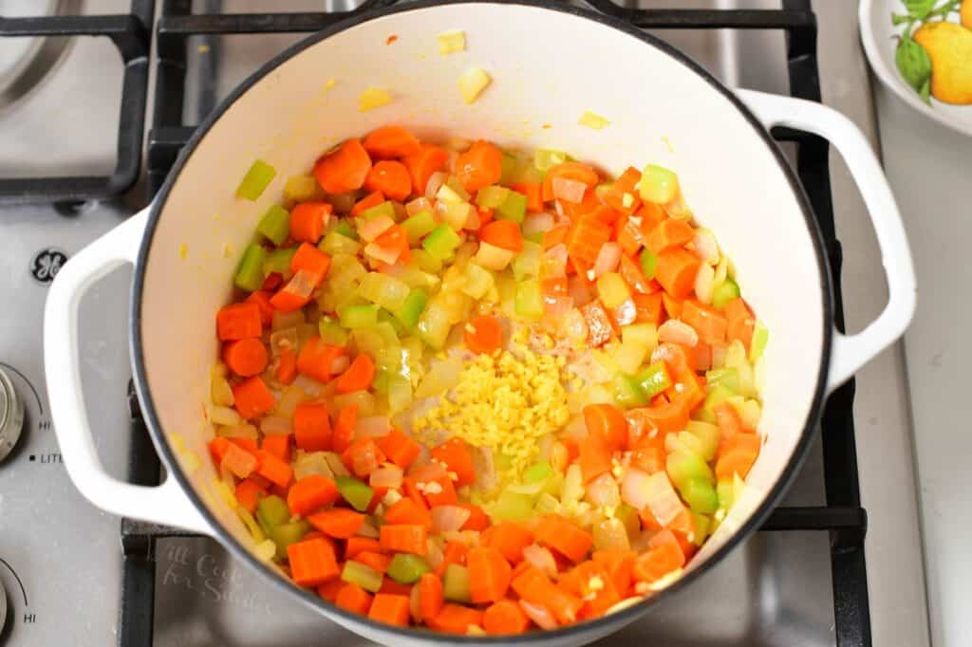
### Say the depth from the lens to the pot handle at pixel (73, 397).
Close to 581 millimetres.

